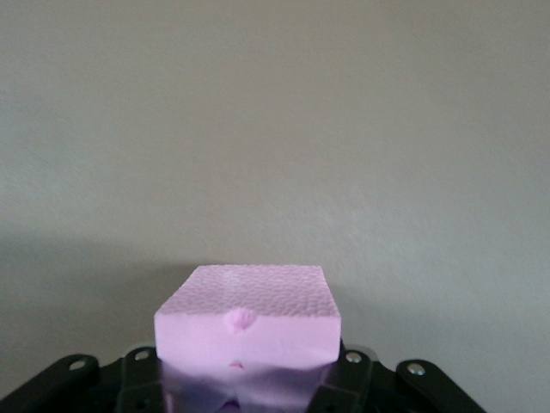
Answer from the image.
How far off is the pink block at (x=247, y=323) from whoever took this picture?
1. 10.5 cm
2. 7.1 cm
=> 1.
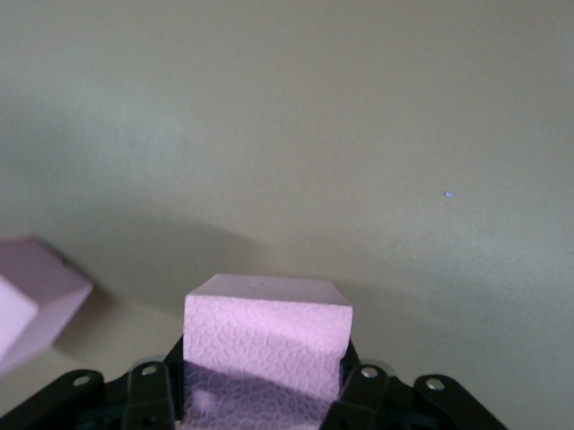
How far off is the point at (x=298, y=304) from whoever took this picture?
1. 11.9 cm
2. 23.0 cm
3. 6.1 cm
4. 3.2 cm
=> 1.
